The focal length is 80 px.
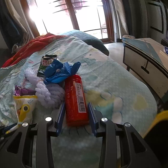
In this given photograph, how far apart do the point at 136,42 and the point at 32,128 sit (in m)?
0.949

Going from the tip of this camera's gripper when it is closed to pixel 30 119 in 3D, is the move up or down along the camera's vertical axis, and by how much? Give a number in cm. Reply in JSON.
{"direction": "down", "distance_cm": 2.6}

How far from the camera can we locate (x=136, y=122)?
9.4 centimetres

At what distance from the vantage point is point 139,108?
108mm

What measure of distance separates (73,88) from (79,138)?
0.259 feet

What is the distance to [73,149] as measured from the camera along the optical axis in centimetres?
8.1

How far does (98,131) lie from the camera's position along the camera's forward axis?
0.065 metres

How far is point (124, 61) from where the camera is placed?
0.807 meters

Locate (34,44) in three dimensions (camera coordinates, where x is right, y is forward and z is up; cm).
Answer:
(-31.7, 39.3, 25.8)

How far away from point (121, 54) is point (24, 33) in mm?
1720

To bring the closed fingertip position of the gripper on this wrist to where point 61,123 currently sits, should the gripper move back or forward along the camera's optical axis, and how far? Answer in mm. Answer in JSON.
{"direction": "back", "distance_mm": 47}

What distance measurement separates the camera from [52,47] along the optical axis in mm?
374

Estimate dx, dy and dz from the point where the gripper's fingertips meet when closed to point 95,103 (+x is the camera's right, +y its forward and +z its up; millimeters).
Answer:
(31, 4, 4)

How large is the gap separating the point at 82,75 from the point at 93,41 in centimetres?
60.4

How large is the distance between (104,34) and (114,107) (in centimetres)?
203.2

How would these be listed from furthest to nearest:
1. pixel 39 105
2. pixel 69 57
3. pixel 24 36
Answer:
1. pixel 24 36
2. pixel 69 57
3. pixel 39 105

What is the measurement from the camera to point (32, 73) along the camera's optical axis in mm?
163

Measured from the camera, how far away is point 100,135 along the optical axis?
64 mm

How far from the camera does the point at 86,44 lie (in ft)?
1.041

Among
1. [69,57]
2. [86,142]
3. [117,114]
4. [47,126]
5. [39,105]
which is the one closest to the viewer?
[47,126]

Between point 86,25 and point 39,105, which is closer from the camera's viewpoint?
point 39,105

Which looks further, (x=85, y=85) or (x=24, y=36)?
(x=24, y=36)

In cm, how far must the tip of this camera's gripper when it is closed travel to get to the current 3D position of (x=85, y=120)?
3.6

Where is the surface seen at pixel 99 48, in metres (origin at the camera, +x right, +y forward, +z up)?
(0.149, 0.681, 0.327)

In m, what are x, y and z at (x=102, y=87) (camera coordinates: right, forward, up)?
(0.036, 0.152, -0.007)

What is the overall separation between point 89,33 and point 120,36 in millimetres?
728

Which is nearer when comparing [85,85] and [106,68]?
[85,85]
